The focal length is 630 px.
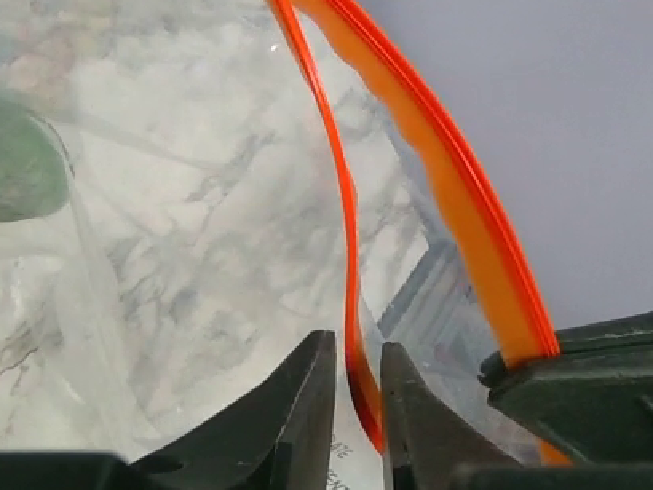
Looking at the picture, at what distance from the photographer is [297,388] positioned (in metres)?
0.106

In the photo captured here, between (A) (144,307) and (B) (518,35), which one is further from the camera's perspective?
(B) (518,35)

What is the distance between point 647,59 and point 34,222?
46.5cm

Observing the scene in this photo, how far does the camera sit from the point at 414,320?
64.0 cm

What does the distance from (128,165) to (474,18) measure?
33.6 centimetres

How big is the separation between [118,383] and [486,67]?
413mm

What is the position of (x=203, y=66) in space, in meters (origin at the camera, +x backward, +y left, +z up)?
(-0.428, 0.081, 0.118)

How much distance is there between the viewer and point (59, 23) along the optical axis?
35.0cm

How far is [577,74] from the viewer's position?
53.3 cm

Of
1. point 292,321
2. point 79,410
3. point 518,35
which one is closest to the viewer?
point 79,410

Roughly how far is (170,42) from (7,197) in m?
0.146

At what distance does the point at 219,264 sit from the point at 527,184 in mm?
339

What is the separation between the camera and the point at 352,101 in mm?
564

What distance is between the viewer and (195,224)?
1.369 ft

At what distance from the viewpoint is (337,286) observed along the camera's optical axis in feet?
1.766

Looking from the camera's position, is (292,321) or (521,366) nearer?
(521,366)

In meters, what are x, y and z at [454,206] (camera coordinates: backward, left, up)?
(-0.129, -0.027, 0.008)

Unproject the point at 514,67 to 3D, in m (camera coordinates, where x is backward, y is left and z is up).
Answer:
(-0.556, -0.169, 0.159)

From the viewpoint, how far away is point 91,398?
0.355 m

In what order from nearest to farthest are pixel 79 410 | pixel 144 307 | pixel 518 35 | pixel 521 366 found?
pixel 521 366 < pixel 79 410 < pixel 144 307 < pixel 518 35

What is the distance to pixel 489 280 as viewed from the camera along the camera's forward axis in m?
0.131

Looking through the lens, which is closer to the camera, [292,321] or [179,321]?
[179,321]

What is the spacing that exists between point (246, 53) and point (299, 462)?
0.417 meters
